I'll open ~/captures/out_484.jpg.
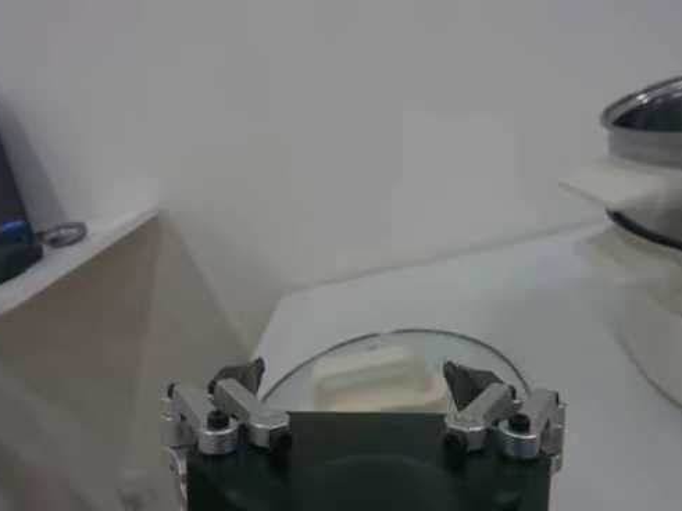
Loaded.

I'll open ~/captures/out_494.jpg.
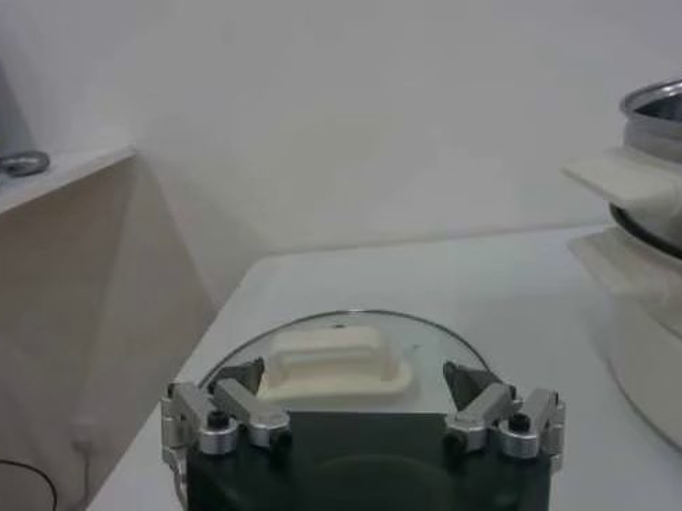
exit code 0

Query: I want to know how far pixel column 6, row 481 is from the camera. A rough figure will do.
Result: 107 centimetres
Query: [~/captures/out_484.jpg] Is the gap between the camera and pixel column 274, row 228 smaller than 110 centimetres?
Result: yes
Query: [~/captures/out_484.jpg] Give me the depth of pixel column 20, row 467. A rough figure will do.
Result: 102 centimetres
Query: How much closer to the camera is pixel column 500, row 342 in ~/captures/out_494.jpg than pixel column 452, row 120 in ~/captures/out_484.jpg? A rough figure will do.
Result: 21 centimetres
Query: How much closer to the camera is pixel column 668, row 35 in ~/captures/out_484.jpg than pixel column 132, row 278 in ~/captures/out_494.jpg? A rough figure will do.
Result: 21 centimetres
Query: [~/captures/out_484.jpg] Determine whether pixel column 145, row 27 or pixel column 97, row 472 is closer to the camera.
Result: pixel column 145, row 27
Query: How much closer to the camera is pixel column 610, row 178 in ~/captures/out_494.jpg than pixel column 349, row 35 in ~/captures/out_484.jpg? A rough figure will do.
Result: 38 centimetres
